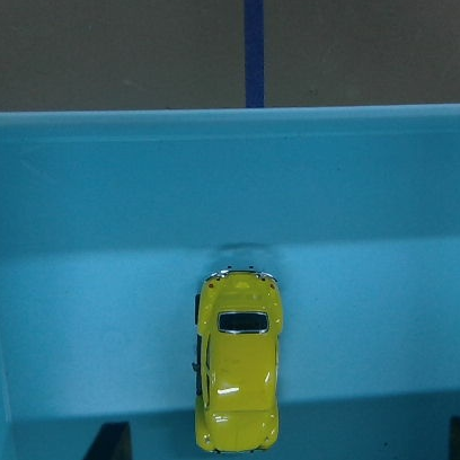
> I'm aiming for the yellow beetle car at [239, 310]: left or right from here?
left
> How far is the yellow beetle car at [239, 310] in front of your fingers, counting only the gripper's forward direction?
11 cm
